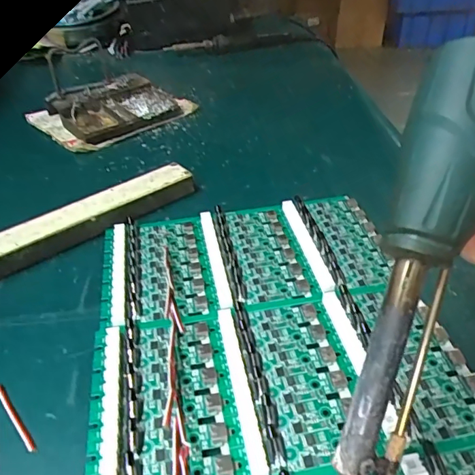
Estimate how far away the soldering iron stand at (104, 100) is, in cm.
51.4
